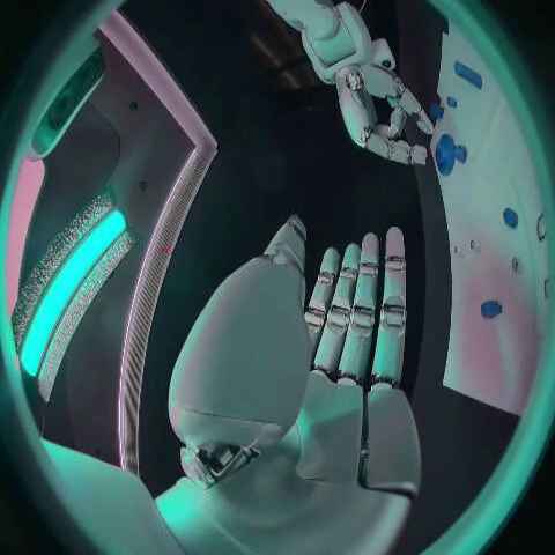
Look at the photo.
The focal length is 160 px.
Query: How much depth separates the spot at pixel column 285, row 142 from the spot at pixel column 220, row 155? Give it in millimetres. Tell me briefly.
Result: Around 372 millimetres, I think.
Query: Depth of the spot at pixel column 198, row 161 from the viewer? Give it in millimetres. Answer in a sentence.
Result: It's about 1272 millimetres away.
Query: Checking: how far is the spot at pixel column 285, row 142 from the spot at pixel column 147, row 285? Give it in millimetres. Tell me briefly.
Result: Approximately 1504 millimetres.
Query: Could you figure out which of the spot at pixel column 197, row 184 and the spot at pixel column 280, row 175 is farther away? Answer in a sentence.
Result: My answer is the spot at pixel column 197, row 184.
